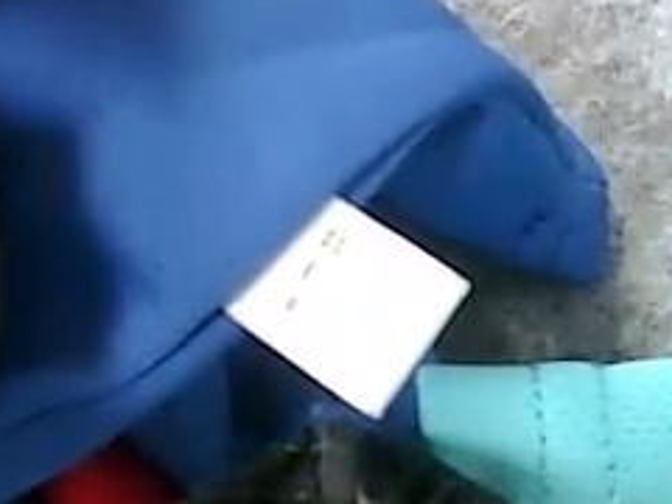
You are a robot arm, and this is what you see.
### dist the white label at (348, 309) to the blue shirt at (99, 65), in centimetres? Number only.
3.2

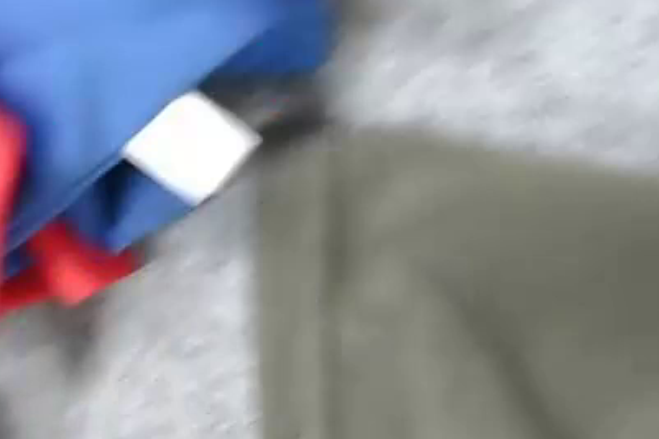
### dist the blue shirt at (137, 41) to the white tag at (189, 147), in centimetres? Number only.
1.8

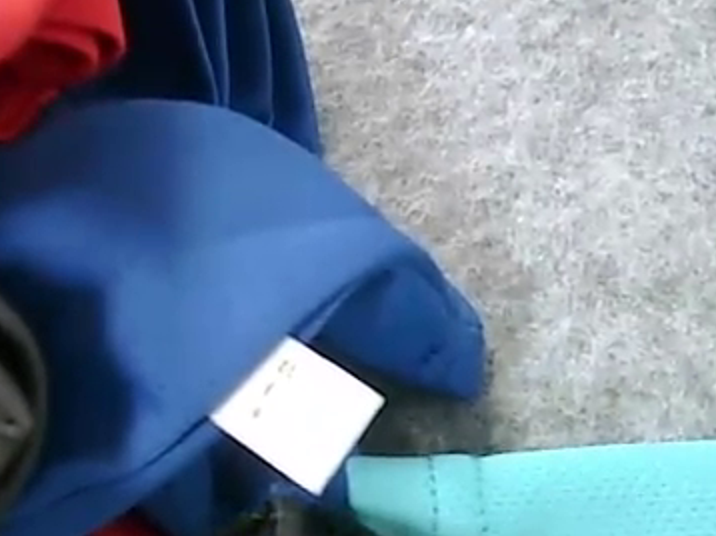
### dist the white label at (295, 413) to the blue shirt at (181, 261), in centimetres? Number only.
2.4

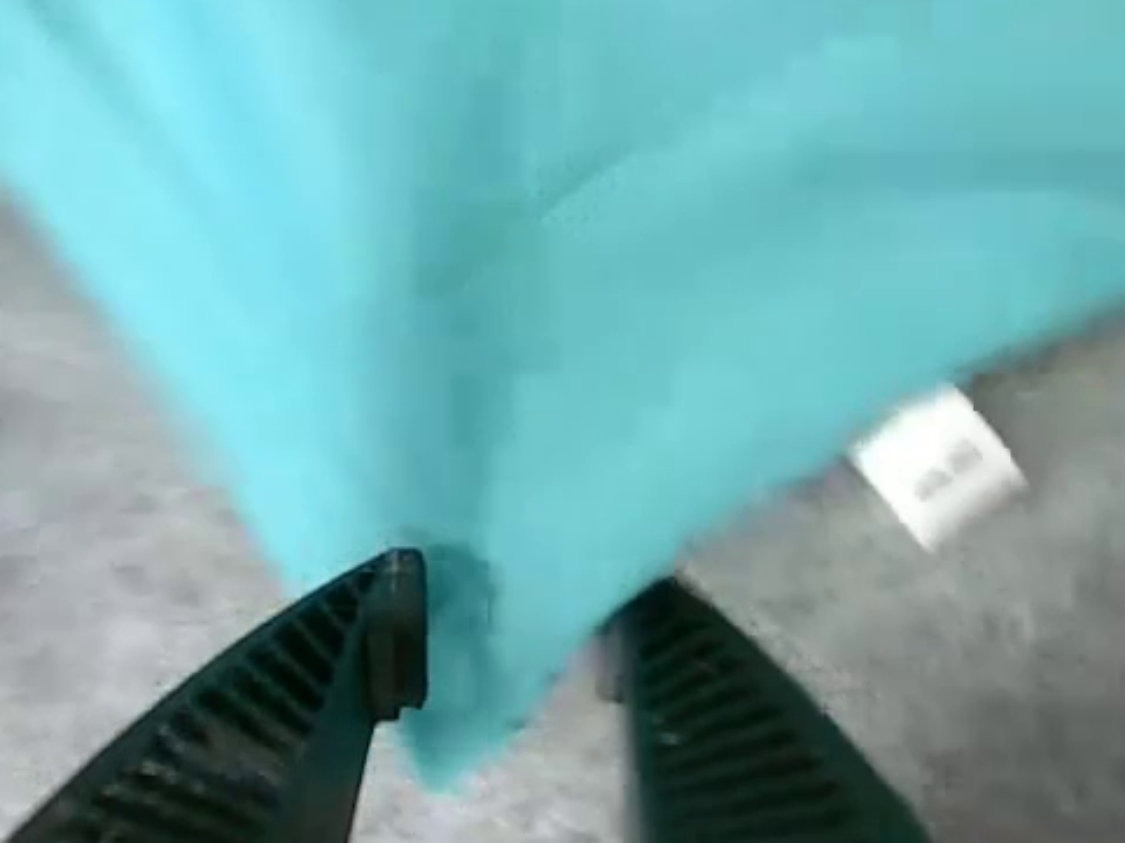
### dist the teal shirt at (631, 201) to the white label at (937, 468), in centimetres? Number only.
5.1

